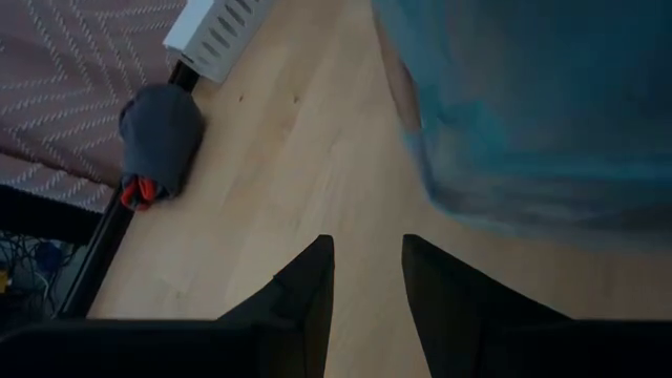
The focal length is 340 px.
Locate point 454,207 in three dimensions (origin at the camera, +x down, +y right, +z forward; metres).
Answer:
(0.009, 0.065, 0.190)

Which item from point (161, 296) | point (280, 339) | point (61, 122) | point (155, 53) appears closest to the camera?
point (280, 339)

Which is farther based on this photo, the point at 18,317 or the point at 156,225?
the point at 18,317

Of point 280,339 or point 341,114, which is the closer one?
point 280,339

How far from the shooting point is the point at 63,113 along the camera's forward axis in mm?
765

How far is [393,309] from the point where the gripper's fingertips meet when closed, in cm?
9.6

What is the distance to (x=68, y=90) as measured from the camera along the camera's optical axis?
2.558 feet

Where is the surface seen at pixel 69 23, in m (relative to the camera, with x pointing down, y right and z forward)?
(-0.382, -0.609, 0.762)

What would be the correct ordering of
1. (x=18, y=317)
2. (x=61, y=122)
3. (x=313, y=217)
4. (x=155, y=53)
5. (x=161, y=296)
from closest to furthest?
1. (x=313, y=217)
2. (x=161, y=296)
3. (x=61, y=122)
4. (x=155, y=53)
5. (x=18, y=317)

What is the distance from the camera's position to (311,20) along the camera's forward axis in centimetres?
31.6

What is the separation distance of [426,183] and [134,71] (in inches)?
37.31

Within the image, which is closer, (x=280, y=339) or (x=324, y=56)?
(x=280, y=339)

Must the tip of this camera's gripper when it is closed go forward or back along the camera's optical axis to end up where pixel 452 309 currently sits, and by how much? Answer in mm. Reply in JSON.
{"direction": "back", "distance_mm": 38}

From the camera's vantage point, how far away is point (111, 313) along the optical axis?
314 mm

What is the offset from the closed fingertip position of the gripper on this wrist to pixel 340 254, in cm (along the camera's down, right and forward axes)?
(2.1, -0.9, 10.8)

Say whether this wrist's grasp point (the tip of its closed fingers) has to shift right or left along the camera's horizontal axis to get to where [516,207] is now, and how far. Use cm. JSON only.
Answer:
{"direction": "right", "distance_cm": 8.1}

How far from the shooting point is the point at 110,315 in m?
0.313

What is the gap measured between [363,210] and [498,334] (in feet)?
0.543

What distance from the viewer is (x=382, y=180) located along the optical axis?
0.220 meters

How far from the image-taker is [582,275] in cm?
15.4

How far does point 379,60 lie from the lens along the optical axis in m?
0.257

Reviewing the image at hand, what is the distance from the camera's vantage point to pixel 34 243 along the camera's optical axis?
1.820 meters

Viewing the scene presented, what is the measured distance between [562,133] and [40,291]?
7.912 feet

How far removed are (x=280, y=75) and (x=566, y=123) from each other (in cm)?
23.3

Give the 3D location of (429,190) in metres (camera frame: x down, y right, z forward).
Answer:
(-0.001, 0.054, 0.201)

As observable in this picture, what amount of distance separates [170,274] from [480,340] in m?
0.290

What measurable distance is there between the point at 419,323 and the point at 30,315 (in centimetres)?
240.8
